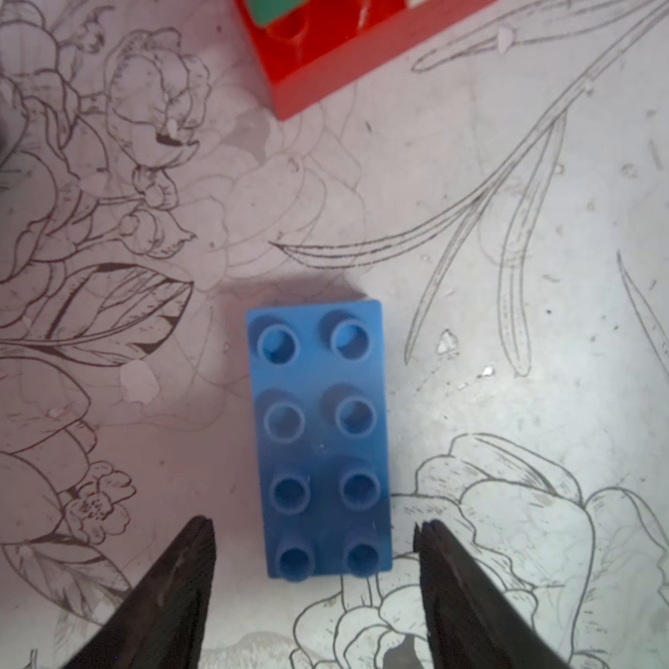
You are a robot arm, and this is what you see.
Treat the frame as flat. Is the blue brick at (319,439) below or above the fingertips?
above
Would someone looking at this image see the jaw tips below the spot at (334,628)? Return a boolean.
false
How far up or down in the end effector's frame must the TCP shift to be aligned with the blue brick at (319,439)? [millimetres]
26 millimetres up
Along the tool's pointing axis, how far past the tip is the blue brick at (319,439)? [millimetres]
roughly 6 millimetres
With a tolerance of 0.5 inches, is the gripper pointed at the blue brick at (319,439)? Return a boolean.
false
